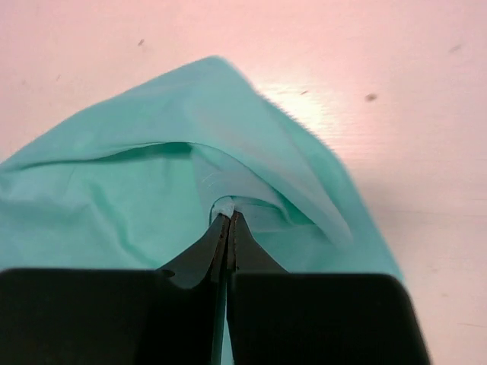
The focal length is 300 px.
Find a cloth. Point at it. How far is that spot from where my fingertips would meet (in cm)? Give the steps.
Where the fingertips would meet: at (231, 220), depth ≈ 14.9 cm
Cloth: at (124, 184), depth ≈ 28.1 cm
Forward = object depth - fingertip depth = 28.1 - 14.9 = 13.2 cm
Right of the fingertips ≈ -10.6 cm
Down from the fingertips ≈ -1.9 cm
Distance = √(forward² + right² + down²) = √(13.2² + (-10.6)² + (-1.9)²) = 17.0 cm
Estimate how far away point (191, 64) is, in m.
0.264
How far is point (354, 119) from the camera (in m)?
0.251
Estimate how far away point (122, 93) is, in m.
0.274
